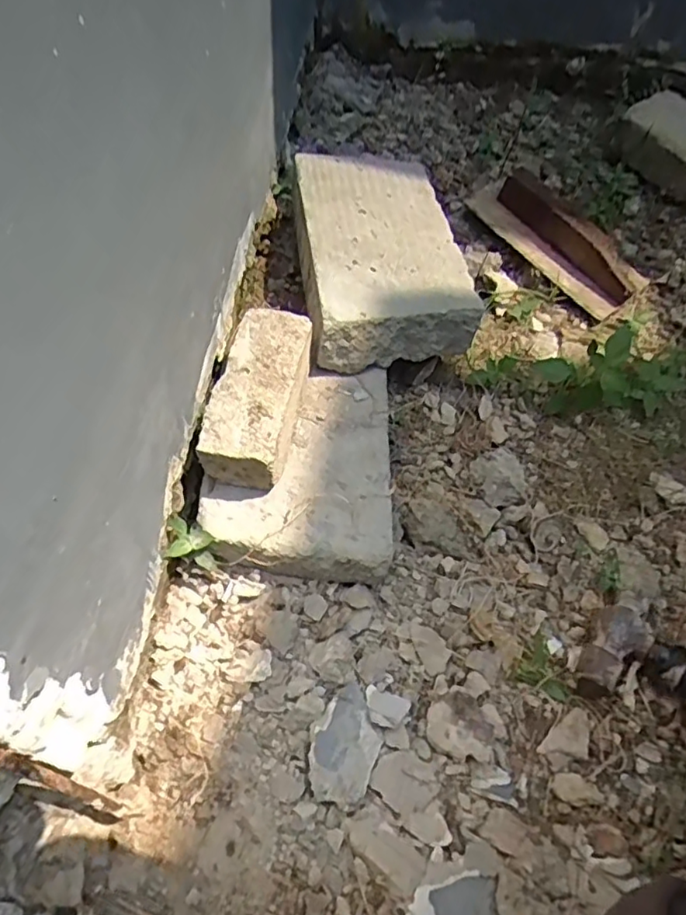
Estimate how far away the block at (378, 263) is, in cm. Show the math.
Opposite edges: (383, 158), (383, 368)
Real size: about 28.4 cm
Size in pixels = 368 - 158 = 210 px
Focal length: about 610 px
Distance = focal length * real size / size in pixels = 610 * 28.4 / 210 = 82.5 cm
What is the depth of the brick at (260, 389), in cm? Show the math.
Opposite edges: (277, 309), (230, 484)
Real size: about 19.5 cm
Size in pixels = sqrt((277 - 230)^2 + (484 - 309)^2) = 181 px
Distance = focal length * real size / size in pixels = 610 * 19.5 / 181 = 65.7 cm
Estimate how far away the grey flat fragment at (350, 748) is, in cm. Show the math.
Opposite edges: (357, 684), (317, 801)
Real size: about 11.4 cm
Size in pixels = sqrt((357 - 317)^2 + (801 - 684)^2) = 124 px
Distance = focal length * real size / size in pixels = 610 * 11.4 / 124 = 56.1 cm
